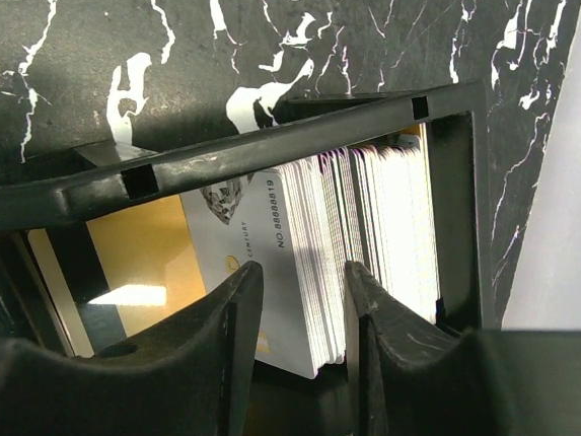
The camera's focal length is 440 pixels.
farther object (pixel 439,50 | pixel 322,143) - pixel 439,50
Distance (pixel 127,335, pixel 500,192) - 251 millimetres
pixel 393,64 → pixel 372,184 length - 100 millimetres
lens-to-pixel 530,192 distance - 317 millimetres
distance from camera to pixel 393,64 - 229 millimetres
farther from lens, pixel 372,184 or pixel 500,192 - pixel 500,192
